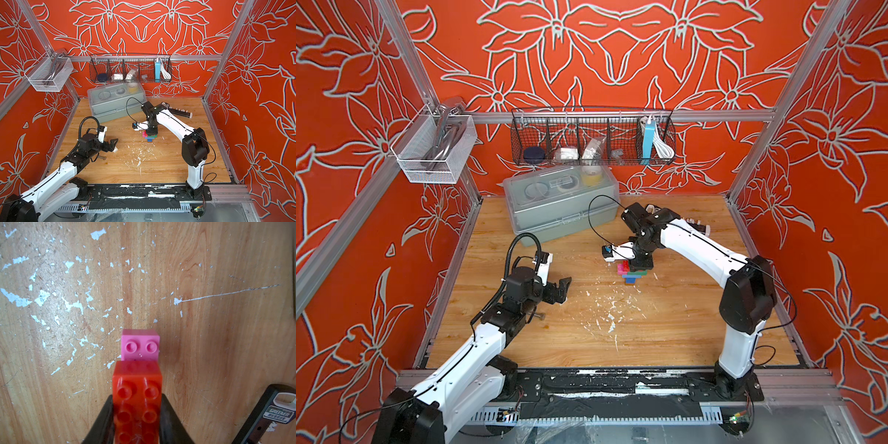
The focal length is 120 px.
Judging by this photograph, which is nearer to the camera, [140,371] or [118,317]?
[140,371]

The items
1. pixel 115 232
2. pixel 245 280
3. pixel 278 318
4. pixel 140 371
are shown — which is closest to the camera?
pixel 140 371

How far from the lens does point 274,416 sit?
288 millimetres

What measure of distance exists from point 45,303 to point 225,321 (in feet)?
0.927

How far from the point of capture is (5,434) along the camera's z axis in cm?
20.5

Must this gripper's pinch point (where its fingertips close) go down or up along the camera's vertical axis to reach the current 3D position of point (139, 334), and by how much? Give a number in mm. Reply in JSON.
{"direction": "up", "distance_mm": 48}

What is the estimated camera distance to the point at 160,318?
20.0 centimetres

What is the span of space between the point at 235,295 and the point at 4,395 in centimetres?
40.7

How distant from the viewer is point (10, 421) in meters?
0.200

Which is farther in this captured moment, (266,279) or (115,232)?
(266,279)

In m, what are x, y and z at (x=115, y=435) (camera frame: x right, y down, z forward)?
(-0.023, 0.064, 0.082)

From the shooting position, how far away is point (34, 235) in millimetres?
141

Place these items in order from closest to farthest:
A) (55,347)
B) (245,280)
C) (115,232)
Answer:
(115,232), (55,347), (245,280)

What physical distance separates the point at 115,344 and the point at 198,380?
17.0cm

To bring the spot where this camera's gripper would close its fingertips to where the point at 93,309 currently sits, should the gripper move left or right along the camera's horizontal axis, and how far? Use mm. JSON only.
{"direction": "left", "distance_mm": 74}

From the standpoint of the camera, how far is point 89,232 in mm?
152

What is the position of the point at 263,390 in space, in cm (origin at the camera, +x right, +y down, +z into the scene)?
(23.9, 11.2, 28.4)

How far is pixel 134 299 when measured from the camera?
0.607 ft

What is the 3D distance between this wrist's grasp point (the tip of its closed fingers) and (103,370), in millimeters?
130

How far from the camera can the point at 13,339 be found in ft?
0.548

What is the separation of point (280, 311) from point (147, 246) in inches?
9.95

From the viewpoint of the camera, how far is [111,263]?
0.166m

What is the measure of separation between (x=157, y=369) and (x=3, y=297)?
0.735 ft

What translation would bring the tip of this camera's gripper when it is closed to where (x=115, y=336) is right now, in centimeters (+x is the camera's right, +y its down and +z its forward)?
(-4.6, -4.4, 9.8)

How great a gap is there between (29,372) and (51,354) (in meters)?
0.047

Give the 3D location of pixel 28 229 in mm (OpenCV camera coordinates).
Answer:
(-149, -120, 138)
